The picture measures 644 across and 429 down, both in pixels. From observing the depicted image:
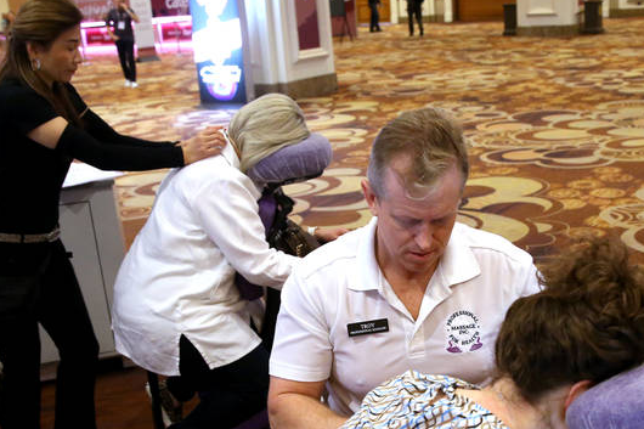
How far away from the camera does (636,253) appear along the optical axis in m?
4.11

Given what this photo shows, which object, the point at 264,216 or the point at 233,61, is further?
the point at 233,61

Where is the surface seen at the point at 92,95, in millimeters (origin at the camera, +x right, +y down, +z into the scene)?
(-3313, -1707, 13003)

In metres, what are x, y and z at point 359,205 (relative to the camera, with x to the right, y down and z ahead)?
(0.24, -0.05, 5.46)

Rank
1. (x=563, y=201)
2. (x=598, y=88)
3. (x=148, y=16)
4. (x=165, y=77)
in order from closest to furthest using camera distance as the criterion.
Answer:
(x=563, y=201)
(x=598, y=88)
(x=165, y=77)
(x=148, y=16)

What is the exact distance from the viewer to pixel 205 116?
33.0 feet

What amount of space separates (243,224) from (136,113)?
8475mm

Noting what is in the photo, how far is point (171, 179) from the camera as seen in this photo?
8.64 ft

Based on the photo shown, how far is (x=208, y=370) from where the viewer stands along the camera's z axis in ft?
8.36

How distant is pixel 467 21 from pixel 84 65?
37.8 feet

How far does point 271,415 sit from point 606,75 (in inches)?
392

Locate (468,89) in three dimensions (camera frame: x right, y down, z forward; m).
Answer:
(1.79, -1.52, 10.49)

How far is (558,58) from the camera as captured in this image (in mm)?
13174

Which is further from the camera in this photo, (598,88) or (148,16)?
(148,16)

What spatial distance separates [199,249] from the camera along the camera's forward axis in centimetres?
253

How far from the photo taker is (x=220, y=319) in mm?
2528

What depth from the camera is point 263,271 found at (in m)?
2.47

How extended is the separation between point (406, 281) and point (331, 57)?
31.3ft

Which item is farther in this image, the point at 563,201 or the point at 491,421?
the point at 563,201

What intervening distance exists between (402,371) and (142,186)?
5131 millimetres

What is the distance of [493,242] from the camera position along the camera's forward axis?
1.79m

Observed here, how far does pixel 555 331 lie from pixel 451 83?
1042 cm

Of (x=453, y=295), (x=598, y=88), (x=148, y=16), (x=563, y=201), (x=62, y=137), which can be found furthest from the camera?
(x=148, y=16)
